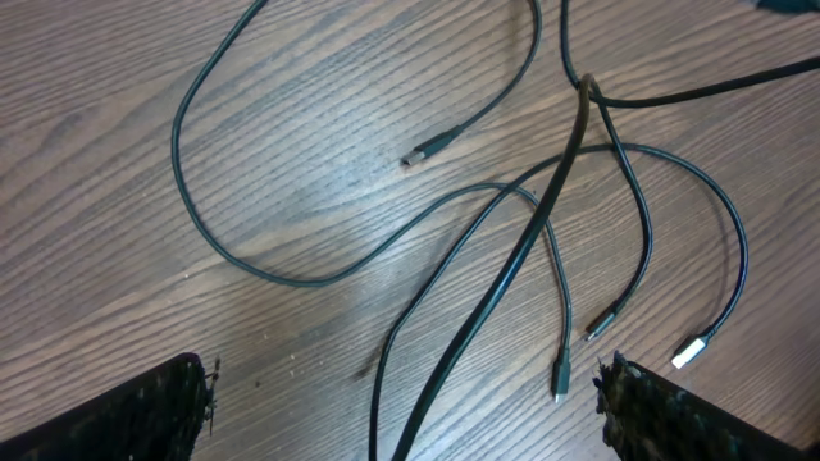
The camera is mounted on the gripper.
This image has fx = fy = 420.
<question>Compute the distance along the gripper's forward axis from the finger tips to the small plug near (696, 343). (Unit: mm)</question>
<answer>about 187 mm</answer>
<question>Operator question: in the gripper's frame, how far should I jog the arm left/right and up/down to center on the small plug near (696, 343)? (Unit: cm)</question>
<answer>22.9 cm right / 15.5 cm down</answer>
